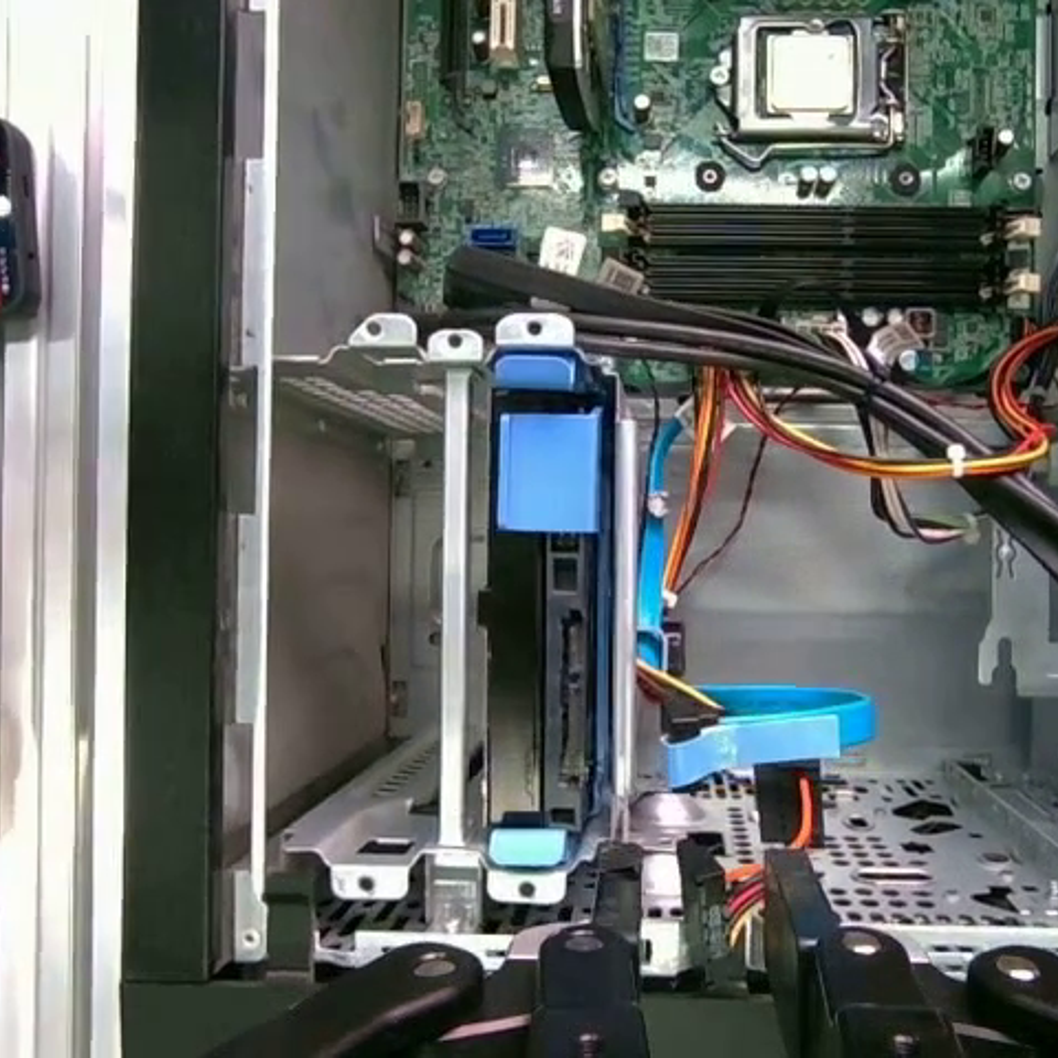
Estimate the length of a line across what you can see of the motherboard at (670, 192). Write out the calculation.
Real span ≈ 24.3 cm
Edges: (400, 192), (1037, 192)
Span in the image = 1037 - 400 = 637 px
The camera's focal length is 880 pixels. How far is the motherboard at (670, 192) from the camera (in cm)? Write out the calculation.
Depth = focal length · real span / span in the image = 880 · 24.3 / 637 = 33.6 cm
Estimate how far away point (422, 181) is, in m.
0.329
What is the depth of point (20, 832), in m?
0.357
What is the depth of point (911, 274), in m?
0.327
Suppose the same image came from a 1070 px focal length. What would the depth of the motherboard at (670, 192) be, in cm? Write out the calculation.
Depth = focal length · real span / span in the image = 1070 · 24.3 / 637 = 40.8 cm
